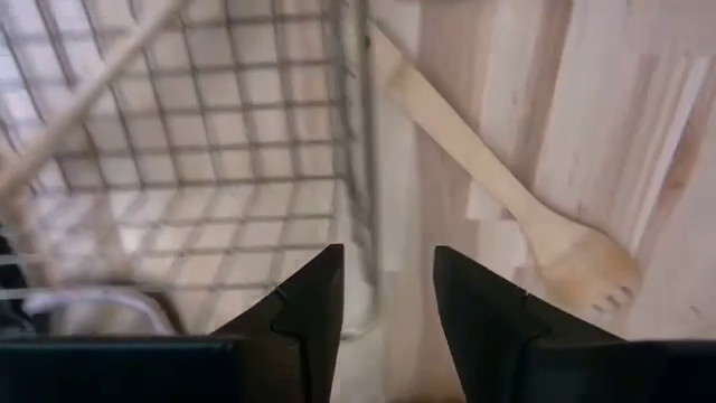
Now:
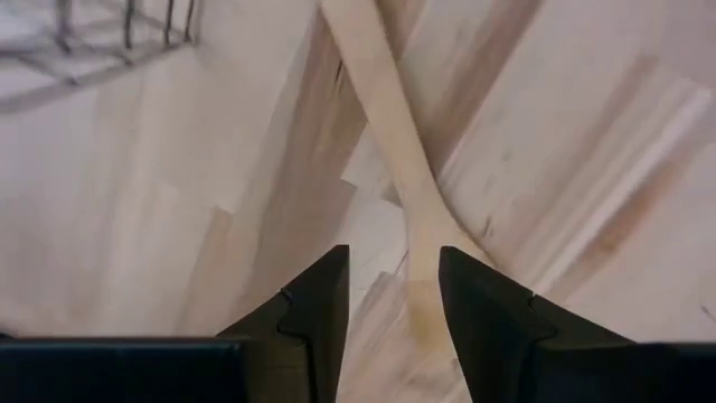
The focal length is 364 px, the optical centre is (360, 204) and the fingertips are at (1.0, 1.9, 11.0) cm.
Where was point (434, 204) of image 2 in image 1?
[538, 209]
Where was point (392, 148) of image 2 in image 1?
[495, 185]
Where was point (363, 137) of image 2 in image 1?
[472, 187]
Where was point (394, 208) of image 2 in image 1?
[510, 222]
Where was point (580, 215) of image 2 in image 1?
[647, 172]
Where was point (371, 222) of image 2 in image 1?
[497, 237]
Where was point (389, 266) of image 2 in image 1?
[519, 262]
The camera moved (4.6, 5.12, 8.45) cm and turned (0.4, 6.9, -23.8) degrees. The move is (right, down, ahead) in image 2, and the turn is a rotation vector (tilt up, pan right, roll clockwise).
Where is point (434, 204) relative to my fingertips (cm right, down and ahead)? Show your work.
Same point in image 1: (538, 209)
Lens distortion: small
Without the rotation = (538, 209) rotated by (-0.4, -6.9, 23.8) degrees = (471, 271)
Shift in y = 271 - 204 = 67 px
Pixels from centre = 271 - 204 = 67 px
Depth = (focal length × move down - pixels from centre × move ahead) / shift = (364 × 5.12 - 67 × 8.45) / 67 = (1863.68 - 566.15) / 67 = 1297.53 / 67 = 19.4 cm
Right of the camera = (x - centre x) × depth / focal length = (434 - 360) × 19.4 / 364 = 3.9 cm
Down from the camera = (y - centre y) × depth / focal length = (204 - 204) × 19.4 / 364 = 0.0 cm
Offset = (right, down, depth) - fingertips = (3.9, 0.0, 19.4) - (1.0, 1.9, 11.0) = (2.9, -1.9, 8.4) cm
Would the fingertips close on that exact spot? no
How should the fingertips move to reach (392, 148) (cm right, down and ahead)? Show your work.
Same point in image 1: (495, 185)
Lens distortion: small
Without the rotation = (495, 185) rotated by (-0.4, -6.9, 23.8) degrees = (444, 233)
Shift in y = 233 - 148 = 85 px
Pixels from centre = 233 - 204 = 29 px
Depth = (focal length × move down - pixels from centre × move ahead) / shift = (364 × 5.12 - 29 × 8.45) / 85 = (1863.68 - 245.05) / 85 = 1618.63 / 85 = 19.0 cm
Right of the camera = (x - centre x) × depth / focal length = (392 - 360) × 19.0 / 364 = 1.7 cm
Down from the camera = (y - centre y) × depth / focal length = (148 - 204) × 19.0 / 364 = -2.9 cm
Offset = (right, down, depth) - fingertips = (1.7, -2.9, 19.0) - (1.0, 1.9, 11.0) = (0.7, -4.8, 8.0) cm
Would the fingertips close on that exact spot? no
